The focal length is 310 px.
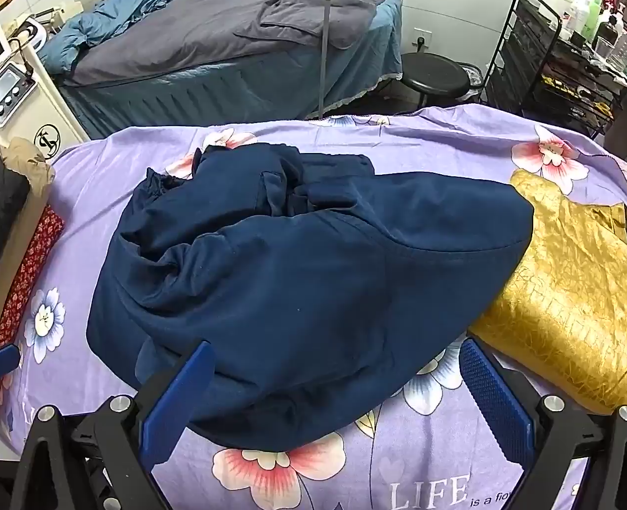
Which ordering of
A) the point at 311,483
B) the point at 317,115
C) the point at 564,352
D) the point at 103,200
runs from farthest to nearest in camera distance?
the point at 317,115 → the point at 103,200 → the point at 311,483 → the point at 564,352

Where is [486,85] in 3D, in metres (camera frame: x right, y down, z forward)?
(0.817, -0.822, 1.134)

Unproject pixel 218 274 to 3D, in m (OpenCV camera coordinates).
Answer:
(-0.060, 0.012, 0.186)

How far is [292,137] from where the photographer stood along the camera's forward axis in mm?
518

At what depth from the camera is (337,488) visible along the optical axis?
0.307 metres

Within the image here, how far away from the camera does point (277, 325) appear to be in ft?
0.600

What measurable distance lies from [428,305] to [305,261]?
0.148 m

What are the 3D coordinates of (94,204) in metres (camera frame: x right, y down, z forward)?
(-0.451, -0.101, 0.506)

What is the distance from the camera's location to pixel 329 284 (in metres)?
0.198

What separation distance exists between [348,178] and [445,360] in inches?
10.70

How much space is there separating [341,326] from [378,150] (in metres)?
0.382

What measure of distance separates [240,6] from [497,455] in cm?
141.8

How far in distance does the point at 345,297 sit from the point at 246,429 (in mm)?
181

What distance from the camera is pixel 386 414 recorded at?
0.348 metres

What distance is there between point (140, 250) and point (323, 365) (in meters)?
0.154

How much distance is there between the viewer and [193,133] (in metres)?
0.547

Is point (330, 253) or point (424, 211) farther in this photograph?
point (424, 211)

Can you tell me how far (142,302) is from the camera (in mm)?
178

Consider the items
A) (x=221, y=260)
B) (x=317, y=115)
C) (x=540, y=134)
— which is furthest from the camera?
(x=317, y=115)

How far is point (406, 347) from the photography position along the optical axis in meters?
0.283

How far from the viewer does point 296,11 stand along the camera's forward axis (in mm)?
703

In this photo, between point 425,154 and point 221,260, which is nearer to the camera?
point 221,260
